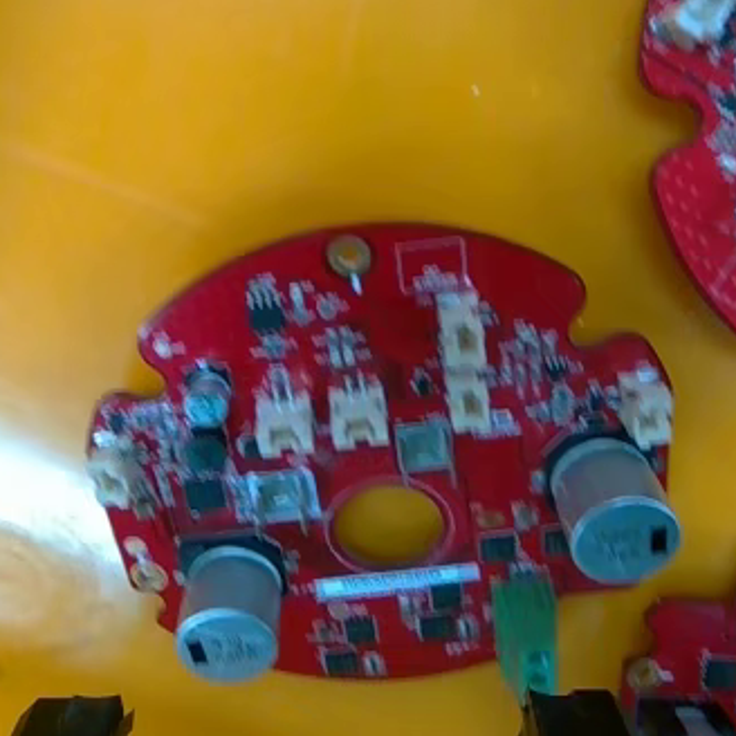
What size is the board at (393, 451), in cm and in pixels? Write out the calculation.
True size ~ 8.6 cm
Endpoints: (88, 468), (668, 436)
Size in the image = sqrt((668 - 88)**2 + (468 - 436)**2) = 581 px
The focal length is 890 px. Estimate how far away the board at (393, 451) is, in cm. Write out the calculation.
Distance from the camera = focal length * true size / size in the image = 890 * 8.6 / 581 = 13.2 cm
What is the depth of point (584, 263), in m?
0.14
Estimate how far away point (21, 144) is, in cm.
13.5
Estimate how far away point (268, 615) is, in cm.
13.6
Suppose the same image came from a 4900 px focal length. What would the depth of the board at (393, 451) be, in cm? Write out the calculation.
Distance from the camera = focal length * true size / size in the image = 4900 * 8.6 / 581 = 72.5 cm
